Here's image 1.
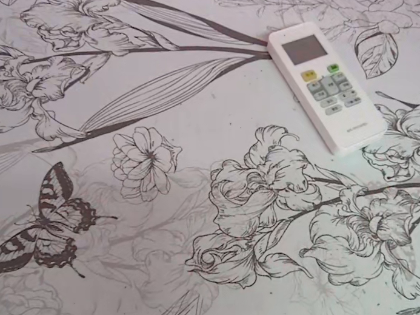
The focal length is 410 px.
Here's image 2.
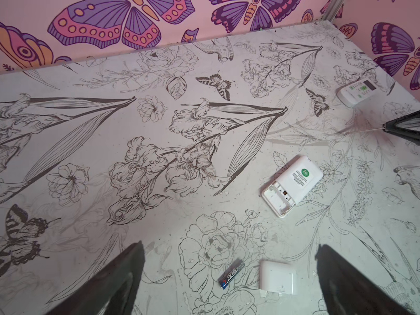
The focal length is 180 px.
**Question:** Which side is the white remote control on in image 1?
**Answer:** right

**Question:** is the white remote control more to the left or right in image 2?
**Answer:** right

